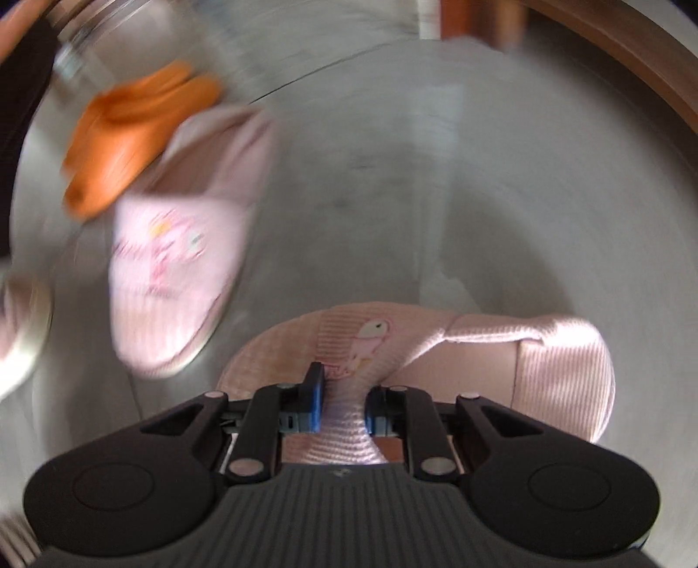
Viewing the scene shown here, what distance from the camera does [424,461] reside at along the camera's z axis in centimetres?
5.9

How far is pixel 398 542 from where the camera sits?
1.54 inches

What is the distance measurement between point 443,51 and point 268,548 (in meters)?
0.356

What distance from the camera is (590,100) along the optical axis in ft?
0.623

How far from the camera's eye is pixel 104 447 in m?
0.054

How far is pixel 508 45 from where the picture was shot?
230 millimetres

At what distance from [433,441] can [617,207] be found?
0.698 ft

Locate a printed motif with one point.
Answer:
(163,266)

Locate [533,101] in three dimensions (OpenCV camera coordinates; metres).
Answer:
(0.154, -0.160, 0.202)

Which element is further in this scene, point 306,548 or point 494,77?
point 494,77

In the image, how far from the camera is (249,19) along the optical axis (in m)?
0.363

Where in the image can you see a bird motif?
(374, 334)

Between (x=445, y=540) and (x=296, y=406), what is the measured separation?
0.060 metres

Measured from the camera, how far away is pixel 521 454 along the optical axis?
5.7cm

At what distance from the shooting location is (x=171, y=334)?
194 millimetres

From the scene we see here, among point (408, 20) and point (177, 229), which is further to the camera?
point (408, 20)

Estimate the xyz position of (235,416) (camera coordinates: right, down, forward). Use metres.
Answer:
(-0.029, 0.032, 0.081)

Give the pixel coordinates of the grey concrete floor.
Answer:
[393, 197]

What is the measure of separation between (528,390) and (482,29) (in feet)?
1.172
